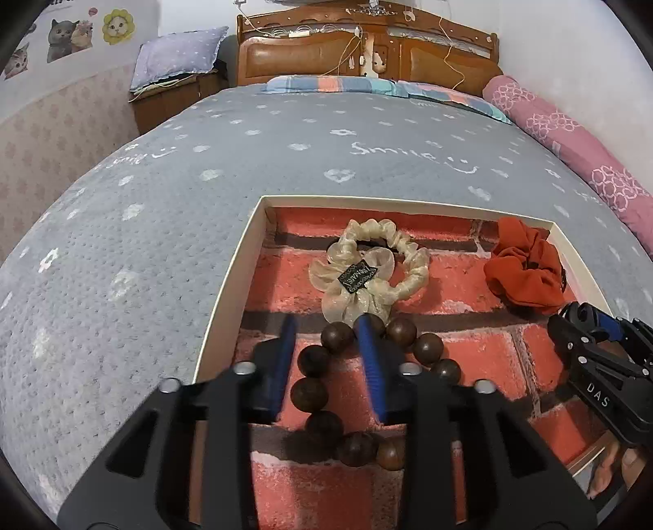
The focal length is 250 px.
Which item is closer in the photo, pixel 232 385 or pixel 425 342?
pixel 232 385

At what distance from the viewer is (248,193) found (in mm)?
286

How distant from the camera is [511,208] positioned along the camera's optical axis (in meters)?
0.29

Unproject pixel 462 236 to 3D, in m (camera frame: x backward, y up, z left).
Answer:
(-0.225, 0.023, -0.135)

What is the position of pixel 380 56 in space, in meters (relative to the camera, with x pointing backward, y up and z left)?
(-1.135, 1.233, -0.330)

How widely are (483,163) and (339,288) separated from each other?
44.3cm

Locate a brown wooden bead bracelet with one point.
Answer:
(323, 363)

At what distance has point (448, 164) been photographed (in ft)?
1.24

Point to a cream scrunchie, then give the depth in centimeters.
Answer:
[367, 265], 16.8 centimeters

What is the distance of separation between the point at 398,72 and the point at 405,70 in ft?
0.16

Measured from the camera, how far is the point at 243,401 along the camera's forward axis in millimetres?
63

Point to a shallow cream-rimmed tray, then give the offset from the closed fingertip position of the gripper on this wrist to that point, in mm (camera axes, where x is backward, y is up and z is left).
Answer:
(229, 281), offset (-15, 21, 59)

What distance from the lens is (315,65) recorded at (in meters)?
1.17

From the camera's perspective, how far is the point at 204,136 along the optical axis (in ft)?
1.57

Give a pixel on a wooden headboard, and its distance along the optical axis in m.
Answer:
(367, 49), 1.117 m

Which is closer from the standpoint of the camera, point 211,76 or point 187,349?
point 187,349

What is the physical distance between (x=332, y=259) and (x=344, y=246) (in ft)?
0.04

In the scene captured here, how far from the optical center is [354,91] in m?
0.97

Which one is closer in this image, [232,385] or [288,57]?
[232,385]

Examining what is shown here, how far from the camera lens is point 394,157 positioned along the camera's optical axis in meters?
0.38

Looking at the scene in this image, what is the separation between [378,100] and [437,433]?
3.397 feet
